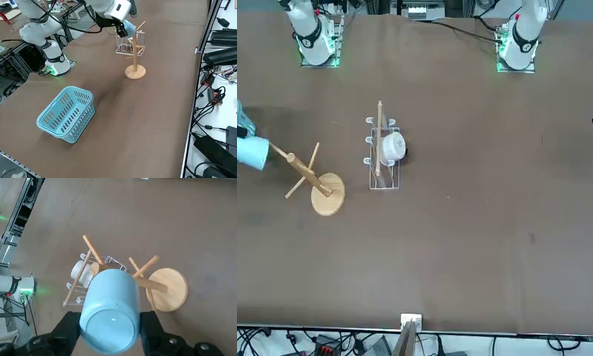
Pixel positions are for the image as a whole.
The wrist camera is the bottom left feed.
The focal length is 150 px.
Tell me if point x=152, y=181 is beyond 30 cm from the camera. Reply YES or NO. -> YES
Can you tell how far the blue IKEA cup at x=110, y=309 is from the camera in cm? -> 11.6 cm
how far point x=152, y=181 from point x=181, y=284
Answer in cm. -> 47.2 cm
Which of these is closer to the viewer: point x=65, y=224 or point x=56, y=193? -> Point x=65, y=224
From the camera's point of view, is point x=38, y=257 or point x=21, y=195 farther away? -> Point x=21, y=195
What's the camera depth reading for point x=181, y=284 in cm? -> 49.9 cm
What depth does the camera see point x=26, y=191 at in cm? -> 227.1 cm
